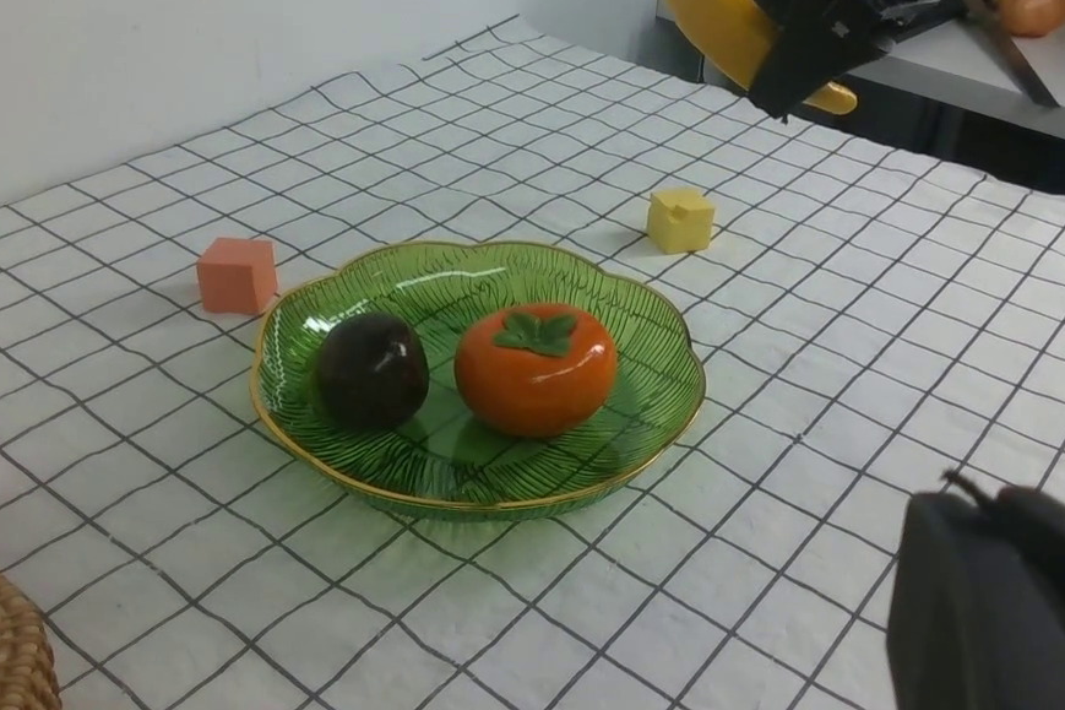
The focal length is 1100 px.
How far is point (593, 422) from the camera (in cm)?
63.0
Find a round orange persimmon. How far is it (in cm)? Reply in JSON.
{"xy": [534, 350], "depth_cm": 58.3}
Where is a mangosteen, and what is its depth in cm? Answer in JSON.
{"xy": [371, 366], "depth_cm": 58.5}
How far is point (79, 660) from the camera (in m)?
0.485
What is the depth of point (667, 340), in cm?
65.0
